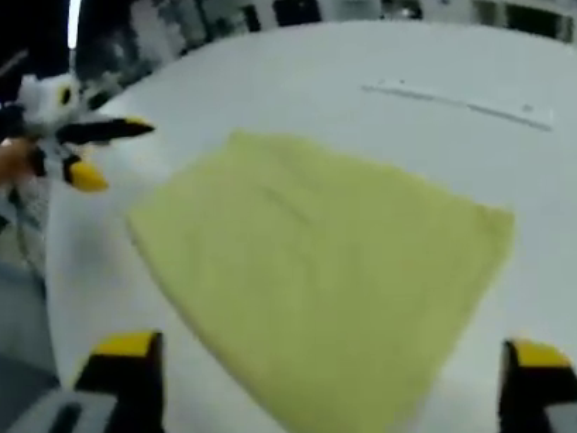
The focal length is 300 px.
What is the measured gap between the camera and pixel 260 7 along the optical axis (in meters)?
2.748

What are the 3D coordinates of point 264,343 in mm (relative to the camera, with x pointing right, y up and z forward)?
(-18, -85, 187)

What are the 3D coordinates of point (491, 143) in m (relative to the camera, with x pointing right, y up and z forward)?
(0.219, 0.078, 0.260)

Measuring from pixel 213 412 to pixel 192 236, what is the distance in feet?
0.563

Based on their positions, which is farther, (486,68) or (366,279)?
(486,68)

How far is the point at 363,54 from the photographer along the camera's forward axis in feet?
1.882

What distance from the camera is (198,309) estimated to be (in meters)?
0.225

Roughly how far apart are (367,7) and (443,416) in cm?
300.3

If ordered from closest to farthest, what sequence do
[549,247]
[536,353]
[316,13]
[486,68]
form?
[536,353] → [549,247] → [486,68] → [316,13]

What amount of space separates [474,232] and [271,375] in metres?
0.178

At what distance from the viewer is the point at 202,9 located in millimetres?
4381

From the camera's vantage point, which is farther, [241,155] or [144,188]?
[144,188]

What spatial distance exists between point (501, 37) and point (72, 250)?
1032 mm

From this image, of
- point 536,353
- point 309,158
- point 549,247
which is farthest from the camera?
point 309,158

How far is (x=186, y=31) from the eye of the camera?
457.2 centimetres

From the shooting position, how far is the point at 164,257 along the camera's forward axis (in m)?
0.282

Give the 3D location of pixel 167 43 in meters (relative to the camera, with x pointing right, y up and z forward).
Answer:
(-2.376, 3.152, 4.527)

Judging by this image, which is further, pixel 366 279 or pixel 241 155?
pixel 241 155

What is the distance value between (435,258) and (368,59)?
498 millimetres

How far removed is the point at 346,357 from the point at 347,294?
43 millimetres

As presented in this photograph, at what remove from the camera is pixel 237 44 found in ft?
3.752

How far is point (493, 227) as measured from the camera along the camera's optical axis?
0.629 feet

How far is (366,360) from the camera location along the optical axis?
0.510ft
